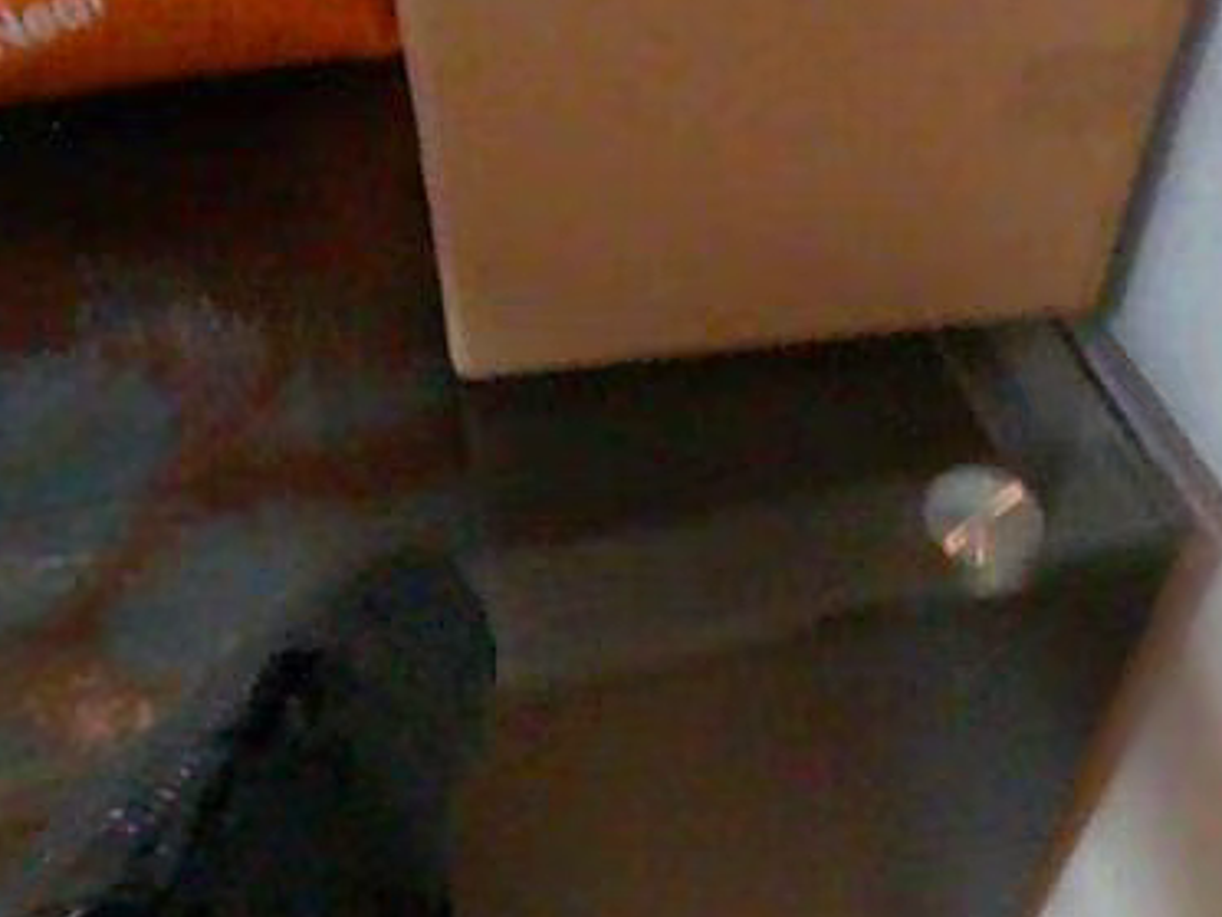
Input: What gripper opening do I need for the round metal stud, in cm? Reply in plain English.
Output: Just about 2.7 cm.
